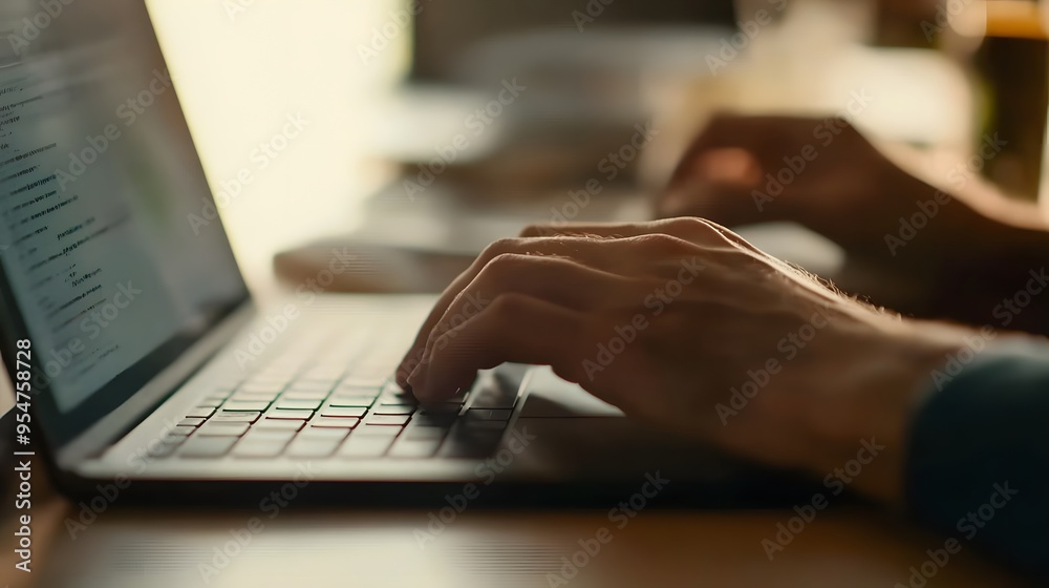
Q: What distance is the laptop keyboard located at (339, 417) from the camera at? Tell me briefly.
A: The estimated depth of the laptop keyboard located at (339, 417) from the camera is 14.1 in.
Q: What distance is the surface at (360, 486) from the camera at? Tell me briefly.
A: The estimated depth of the surface at (360, 486) from the camera is 12.5 in.
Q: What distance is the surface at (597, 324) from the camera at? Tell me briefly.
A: The estimated depth of the surface at (597, 324) from the camera is 14.4 in.
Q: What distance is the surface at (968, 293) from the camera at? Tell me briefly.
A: The estimated depth of the surface at (968, 293) from the camera is 20.4 in.
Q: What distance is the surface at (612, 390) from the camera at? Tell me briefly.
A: The estimated depth of the surface at (612, 390) from the camera is 14.1 in.
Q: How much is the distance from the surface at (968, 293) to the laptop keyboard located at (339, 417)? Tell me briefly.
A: The distance from the surface at (968, 293) to the laptop keyboard located at (339, 417) is 13.3 in.
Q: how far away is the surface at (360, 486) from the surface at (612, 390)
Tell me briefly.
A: distance from the surface at (612, 390) to the surface at (360, 486) is roughly 3.8 in
